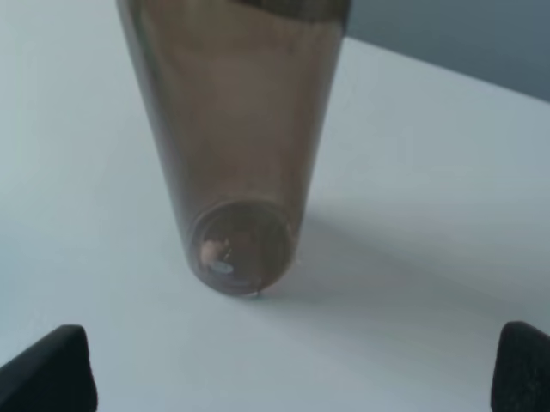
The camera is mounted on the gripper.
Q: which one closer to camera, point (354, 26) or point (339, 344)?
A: point (339, 344)
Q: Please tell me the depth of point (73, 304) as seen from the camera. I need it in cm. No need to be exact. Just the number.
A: 29
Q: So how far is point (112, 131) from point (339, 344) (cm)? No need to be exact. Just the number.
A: 21
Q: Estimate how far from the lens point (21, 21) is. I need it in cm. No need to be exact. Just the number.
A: 41
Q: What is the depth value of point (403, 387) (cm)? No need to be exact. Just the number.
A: 29
